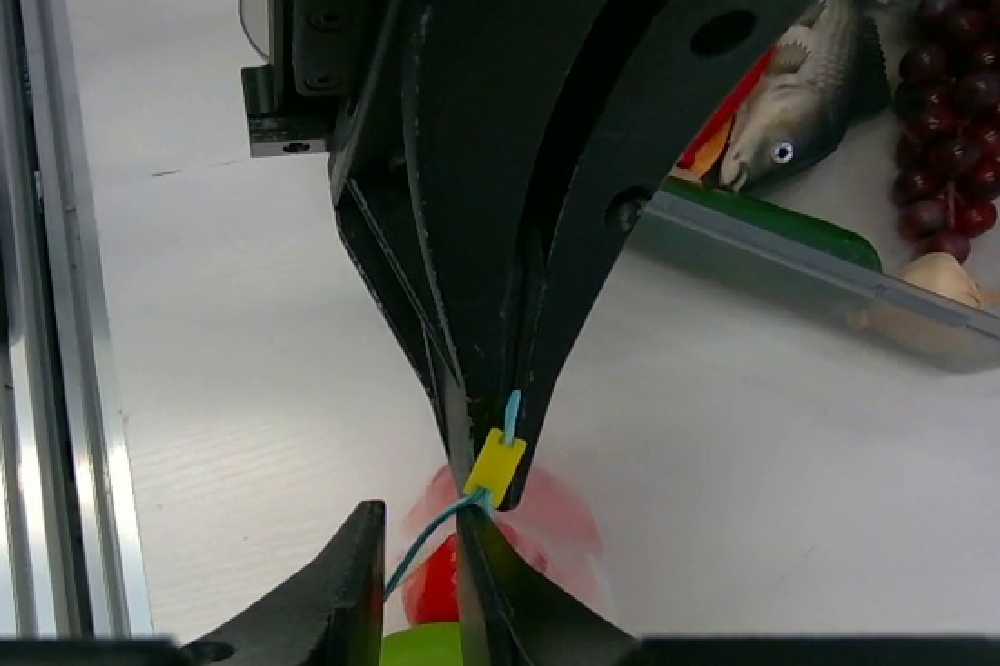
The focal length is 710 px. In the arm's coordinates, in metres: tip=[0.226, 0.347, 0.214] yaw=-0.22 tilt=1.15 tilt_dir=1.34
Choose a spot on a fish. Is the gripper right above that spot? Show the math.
Fish: at (824, 82)
Going straight down, the gripper lands at: (421, 584)
Offset right in the picture ≈ 0.207 m
Offset up in the picture ≈ 0.243 m
Picture right, in the arm's axes = (cos(yaw), sin(yaw)) = (cos(-0.22), sin(-0.22)) = (0.976, -0.218)
Picture up, in the arm's axes = (-sin(yaw), cos(yaw)) = (0.218, 0.976)
Move = offset right × picture right + offset up × picture up = 0.207 × (0.976, -0.218) + 0.243 × (0.218, 0.976) = (0.255, 0.192) m
New position = tip + move = (0.226, 0.347) + (0.255, 0.192) = (0.481, 0.539) m
Length of the move = √(0.255² + 0.192²) = 0.319 m
Lined up (within 0.02 m)? 0.319 ≥ 0.02, so no
